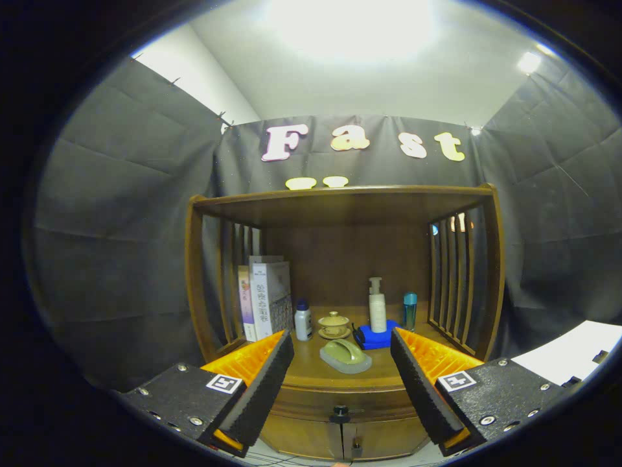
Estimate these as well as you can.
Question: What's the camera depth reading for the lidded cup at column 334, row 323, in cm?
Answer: Around 49.3 cm

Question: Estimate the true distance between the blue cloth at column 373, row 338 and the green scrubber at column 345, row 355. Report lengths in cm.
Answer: Around 12.3 cm

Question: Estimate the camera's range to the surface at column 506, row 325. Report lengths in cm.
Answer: Around 67.3 cm

